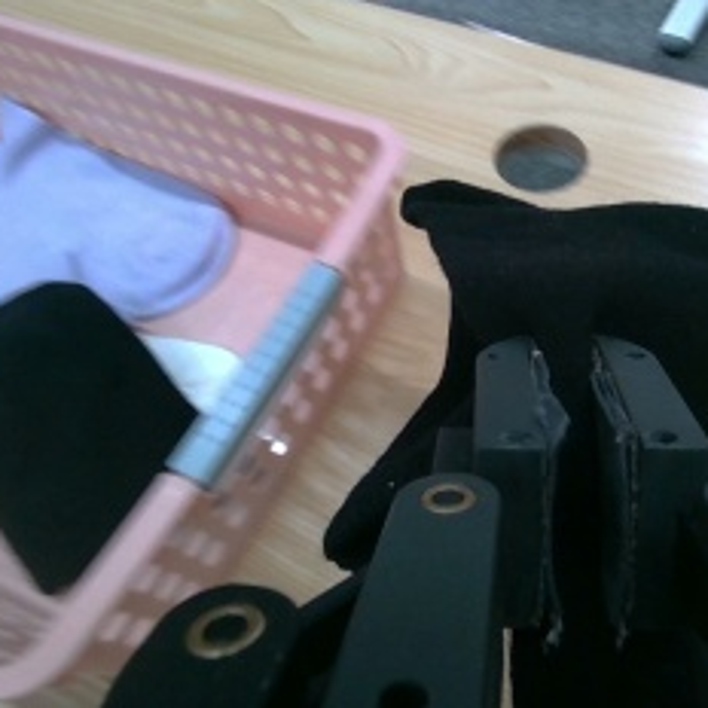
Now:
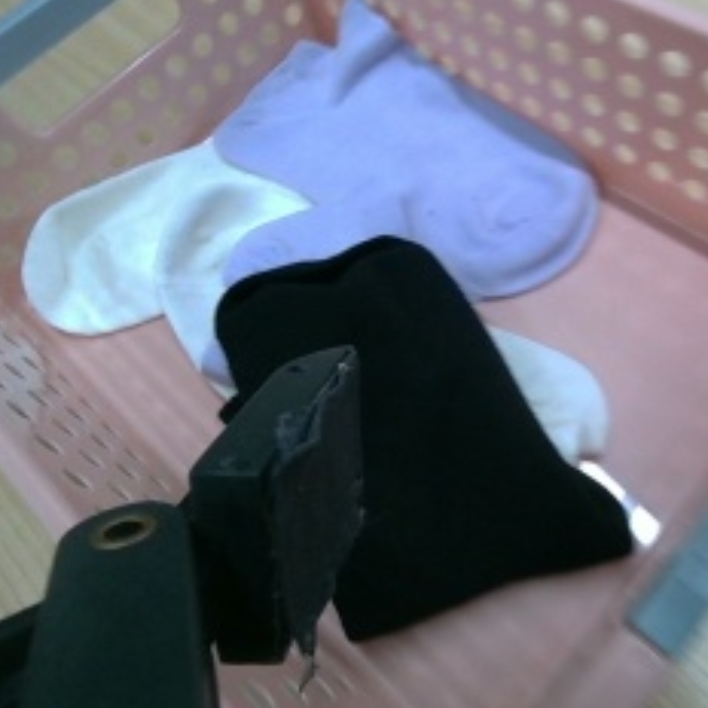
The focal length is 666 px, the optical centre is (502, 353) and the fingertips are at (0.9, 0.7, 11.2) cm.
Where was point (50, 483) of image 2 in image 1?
out of view
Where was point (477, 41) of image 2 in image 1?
[108, 119]
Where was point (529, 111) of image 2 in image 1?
[168, 168]
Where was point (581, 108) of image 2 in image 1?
[198, 159]
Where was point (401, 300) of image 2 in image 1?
[58, 326]
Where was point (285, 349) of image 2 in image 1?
out of view
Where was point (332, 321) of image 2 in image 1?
out of view
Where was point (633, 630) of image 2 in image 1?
[171, 471]
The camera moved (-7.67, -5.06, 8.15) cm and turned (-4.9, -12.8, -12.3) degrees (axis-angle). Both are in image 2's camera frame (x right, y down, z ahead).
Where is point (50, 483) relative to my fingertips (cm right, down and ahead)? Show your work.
Match in image 1: out of view, so can't triangulate
Depth by eye ≈ 15.4 cm
Right of the camera ≈ -10.6 cm
Down from the camera ≈ 3.1 cm
From the fingertips = (right, down, depth) − fingertips = (-10.6, 3.1, 15.4) − (0.9, 0.7, 11.2) = (-11.5, 2.4, 4.2) cm
Between the fingers? no
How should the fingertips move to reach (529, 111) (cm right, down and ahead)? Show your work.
Match in image 1: (168, 168)
Lens distortion: small
Corrected for the turn = (168, 168) rotated by (4.9, 12.8, 12.3) degrees = (379, 72)
Disparity in x = 379 − 529 = -150 px
Pixels from centre = 379 − 502 = -123 px
Depth = (focal length × move right − pixels from centre × move ahead) / disparity = (666 × (-7.67) − (-123) × 8.15) / (-150) = (-5108.22 − (-1002.45)) / (-150) = -4105.77 / (-150) = 27.4 cm
Right of the camera = (x − centre x) × depth / focal length = (529 − 502) × 27.4 / 666 = 1.1 cm
Down from the camera = (y − centre y) × depth / focal length = (111 − 353) × 27.4 / 666 = -10.0 cm
From the fingertips = (right, down, depth) − fingertips = (1.1, -10.0, 27.4) − (0.9, 0.7, 11.2) = (0.2, -10.7, 16.2) cm
Between the fingers? no
